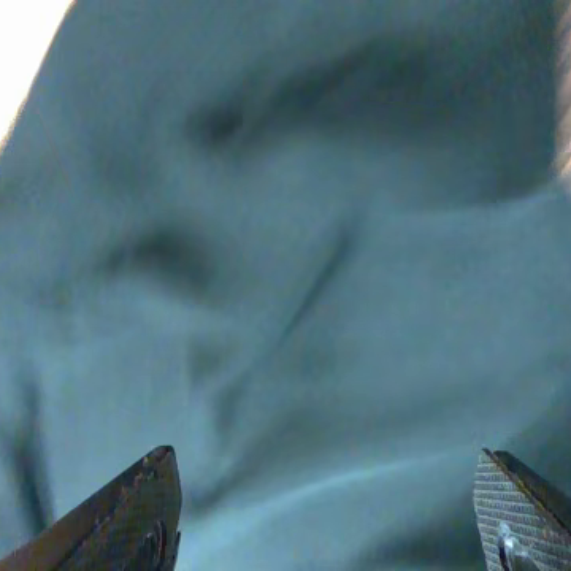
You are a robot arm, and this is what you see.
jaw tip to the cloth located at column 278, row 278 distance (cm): 10.0
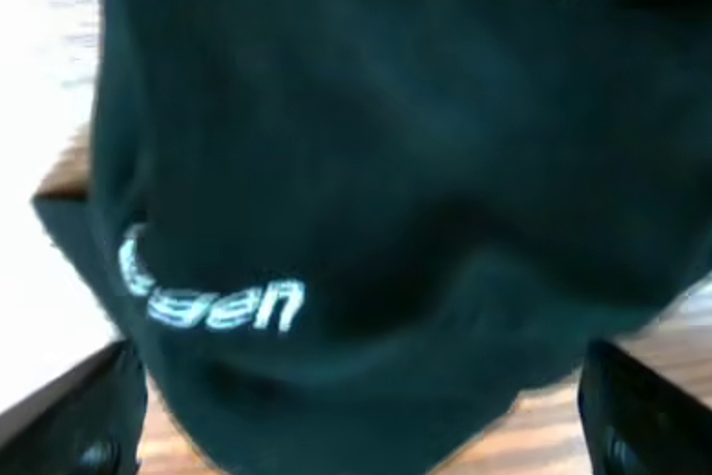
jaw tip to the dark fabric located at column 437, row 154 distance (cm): 8.2
